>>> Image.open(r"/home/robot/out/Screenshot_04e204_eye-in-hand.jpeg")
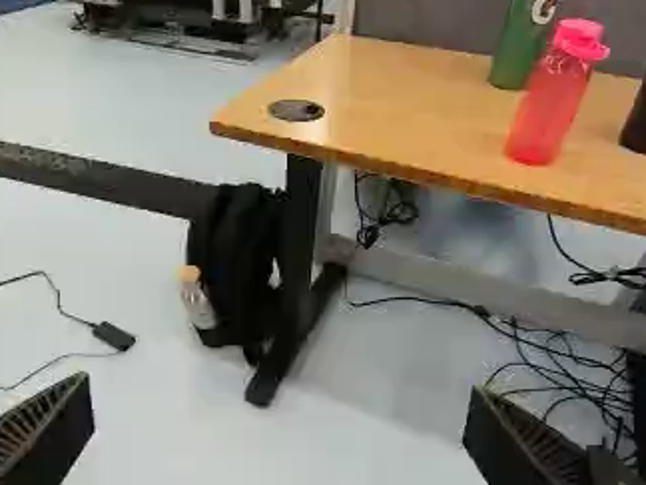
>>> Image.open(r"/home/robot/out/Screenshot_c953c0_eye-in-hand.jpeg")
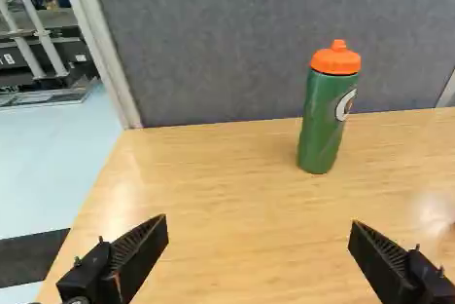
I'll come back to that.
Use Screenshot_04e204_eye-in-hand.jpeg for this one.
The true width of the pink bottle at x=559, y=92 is 0.072 metres.
